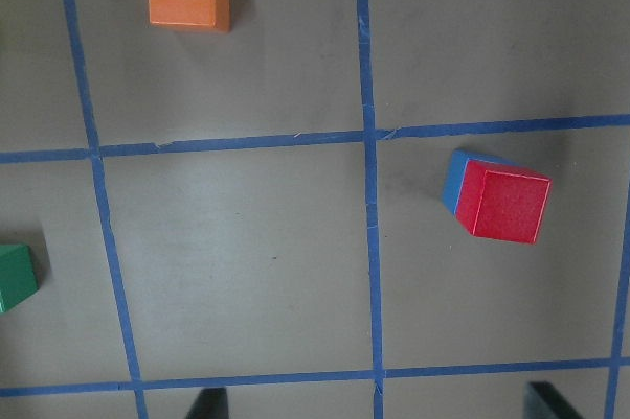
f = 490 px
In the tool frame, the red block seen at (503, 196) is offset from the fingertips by 105 mm right, 54 mm up and 190 mm forward.
